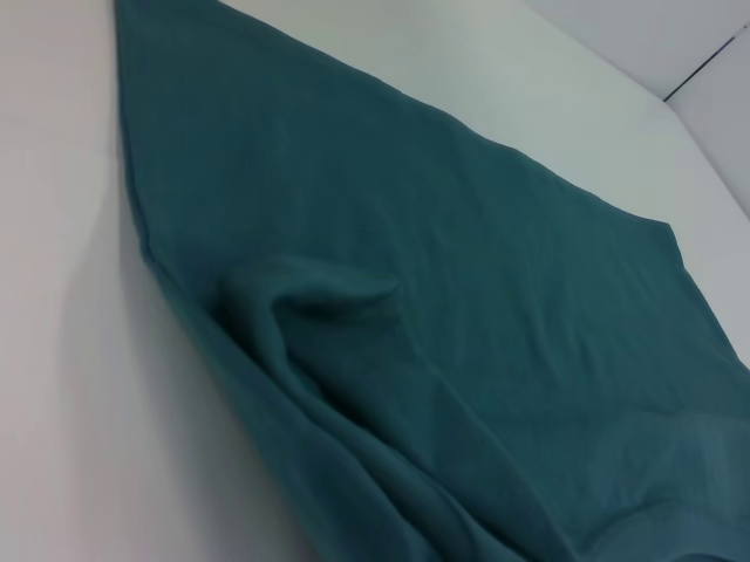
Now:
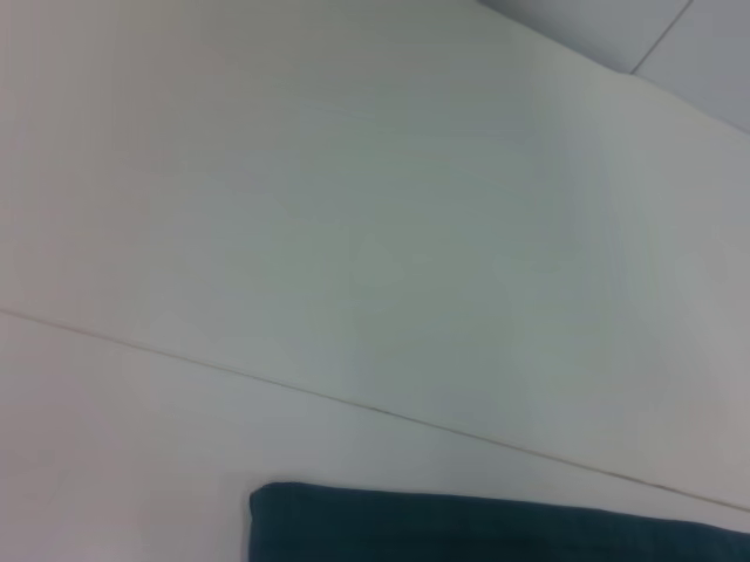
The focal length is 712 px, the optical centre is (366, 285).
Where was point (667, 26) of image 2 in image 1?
out of view
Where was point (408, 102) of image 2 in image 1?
out of view
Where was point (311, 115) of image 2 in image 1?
out of view
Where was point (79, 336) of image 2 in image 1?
out of view
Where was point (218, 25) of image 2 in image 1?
out of view
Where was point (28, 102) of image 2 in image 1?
out of view
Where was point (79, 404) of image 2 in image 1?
out of view
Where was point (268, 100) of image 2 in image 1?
out of view
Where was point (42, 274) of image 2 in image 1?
out of view
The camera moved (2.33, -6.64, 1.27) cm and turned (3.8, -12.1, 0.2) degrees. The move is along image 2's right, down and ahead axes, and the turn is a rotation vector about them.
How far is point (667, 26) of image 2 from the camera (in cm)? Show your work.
Same point in image 1: out of view, so can't triangulate
Estimated depth: about 77.6 cm
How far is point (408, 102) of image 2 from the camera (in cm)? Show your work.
Same point in image 1: out of view, so can't triangulate
Estimated depth: about 53.4 cm
